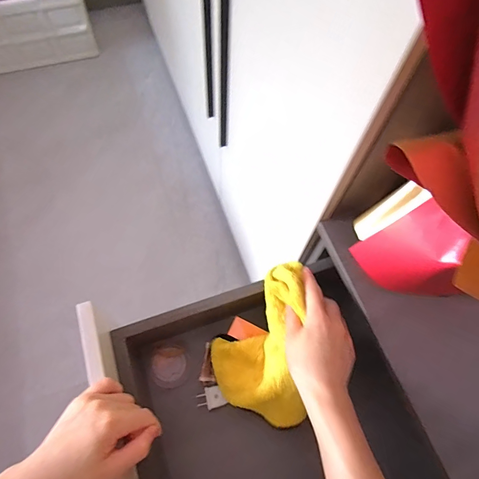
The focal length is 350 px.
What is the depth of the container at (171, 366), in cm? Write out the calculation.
Endpoints: (168, 344), (168, 388)
Real size ≈ 6.8 cm
Apparent size = 388 - 344 = 44 px
Distance = focal length · real size / apparent size = 350 · 6.8 / 44 = 54.1 cm
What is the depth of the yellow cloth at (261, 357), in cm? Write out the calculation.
Endpoints: (280, 264), (281, 428)
Real size ≈ 21.8 cm
Apparent size = √((281 - 280)² + (428 - 264)²) = 164 px
Distance = focal length · real size / apparent size = 350 · 21.8 / 164 = 46.5 cm
